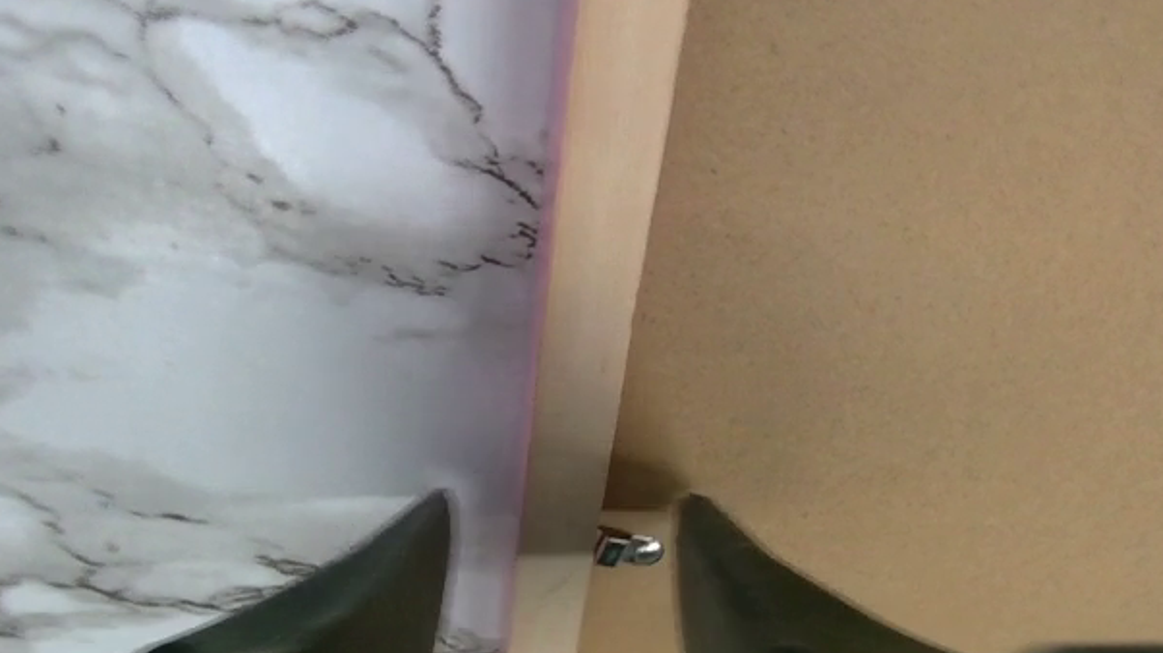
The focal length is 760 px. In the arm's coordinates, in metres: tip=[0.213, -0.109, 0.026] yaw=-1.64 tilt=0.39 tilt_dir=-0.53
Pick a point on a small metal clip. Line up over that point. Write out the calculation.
Small metal clip: at (617, 547)
Going straight down, the gripper lands at: (569, 516)
Offset right in the image ~ 0.011 m
Offset up in the image ~ -0.015 m
Image right, in the arm's axes = (cos(yaw), sin(yaw)) = (cos(-1.64), sin(-1.64)) = (-0.069, -0.998)
Image up, in the arm's axes = (-sin(yaw), cos(yaw)) = (0.998, -0.069)
Move = offset right * image right + offset up * image up = 0.011 * (-0.069, -0.998) + (-0.015) * (0.998, -0.069) = (-0.016, -0.010) m
Goal = tip + move = (0.213, -0.109) + (-0.016, -0.010) = (0.197, -0.119) m
Distance to move = sqrt((-0.016)**2 + (-0.010)**2) = 0.019 m
Lined up before the move (within 0.02 m)? 0.019 < 0.02, so yes
